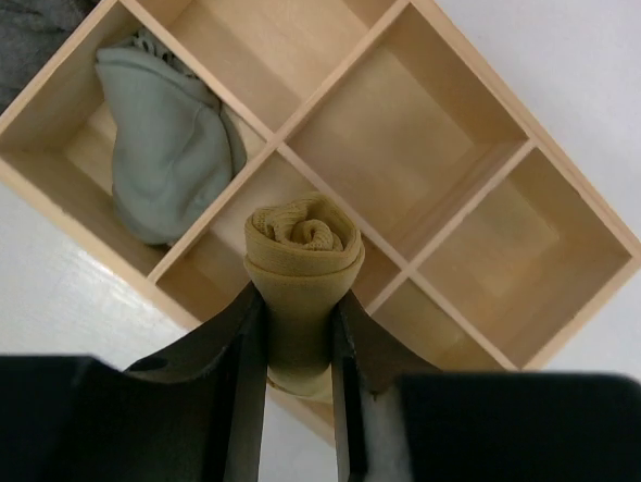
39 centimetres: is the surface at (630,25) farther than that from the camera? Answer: No.
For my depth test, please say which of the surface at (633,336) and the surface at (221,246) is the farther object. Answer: The surface at (633,336).
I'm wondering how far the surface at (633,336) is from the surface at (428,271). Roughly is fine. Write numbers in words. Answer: Fourteen centimetres.
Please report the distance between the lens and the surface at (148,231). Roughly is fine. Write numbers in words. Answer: Nineteen centimetres.
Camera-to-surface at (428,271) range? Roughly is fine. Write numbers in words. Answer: Twenty-three centimetres.
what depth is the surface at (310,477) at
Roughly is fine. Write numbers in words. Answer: Twenty-five centimetres.
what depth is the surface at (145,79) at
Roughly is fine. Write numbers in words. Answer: Seventeen centimetres.
